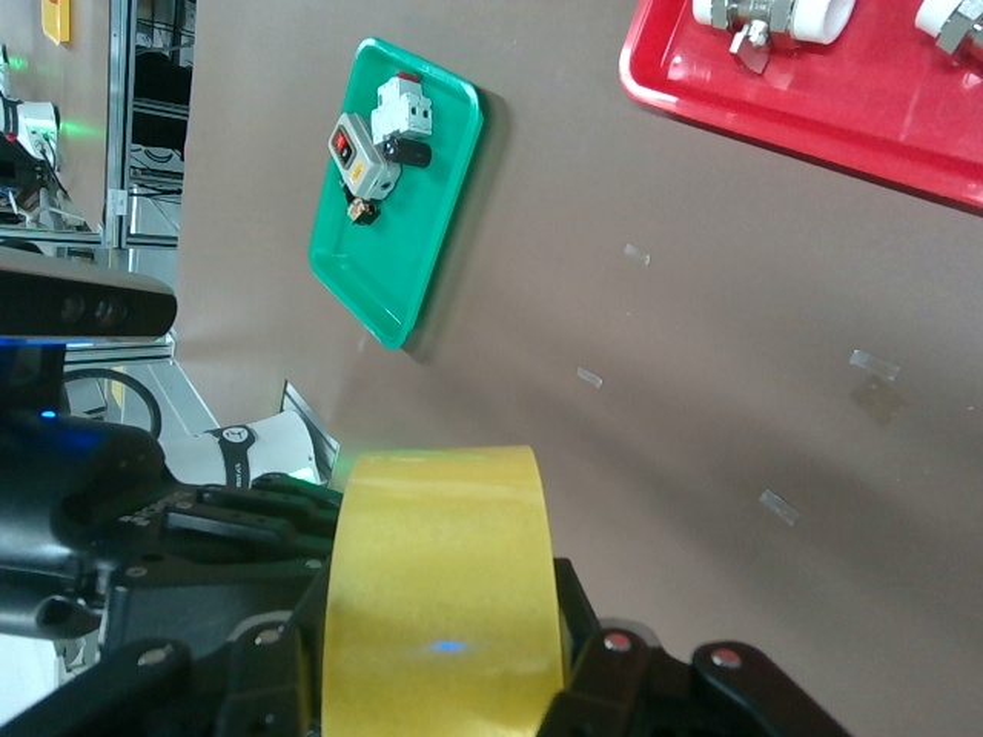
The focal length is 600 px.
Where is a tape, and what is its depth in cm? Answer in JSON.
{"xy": [441, 622], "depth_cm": 12.1}
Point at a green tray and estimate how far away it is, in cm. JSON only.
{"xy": [377, 267], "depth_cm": 81.6}
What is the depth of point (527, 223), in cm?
62.8
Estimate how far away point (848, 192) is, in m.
0.42
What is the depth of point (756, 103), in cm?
45.1
